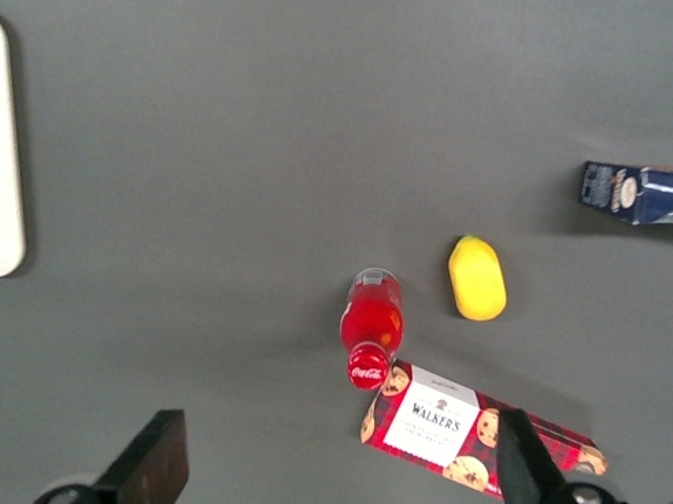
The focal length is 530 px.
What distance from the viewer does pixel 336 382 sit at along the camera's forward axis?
57.3cm

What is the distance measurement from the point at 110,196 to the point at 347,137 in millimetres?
248

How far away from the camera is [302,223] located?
1.767 ft

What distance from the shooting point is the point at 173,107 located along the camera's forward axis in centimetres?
52.3

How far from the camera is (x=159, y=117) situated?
1.727ft

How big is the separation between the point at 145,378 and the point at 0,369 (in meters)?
0.16

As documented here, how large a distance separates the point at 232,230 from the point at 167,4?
22.4 cm

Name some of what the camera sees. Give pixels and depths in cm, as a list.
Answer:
- coke bottle (370, 323): 40.2 cm
- red cookie box (480, 432): 50.4 cm
- lemon (476, 280): 48.3 cm

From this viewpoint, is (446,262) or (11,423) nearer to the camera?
(446,262)

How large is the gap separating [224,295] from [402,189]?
21.5 centimetres

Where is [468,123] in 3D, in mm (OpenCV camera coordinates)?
(127, -123, 498)

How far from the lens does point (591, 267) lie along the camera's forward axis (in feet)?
1.70

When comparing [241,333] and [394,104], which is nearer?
[394,104]

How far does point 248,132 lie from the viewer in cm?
52.2

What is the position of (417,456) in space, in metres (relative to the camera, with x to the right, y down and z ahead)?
(0.080, 0.201, 0.517)

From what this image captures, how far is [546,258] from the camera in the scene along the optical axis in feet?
1.71

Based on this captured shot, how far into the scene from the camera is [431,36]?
0.48 meters
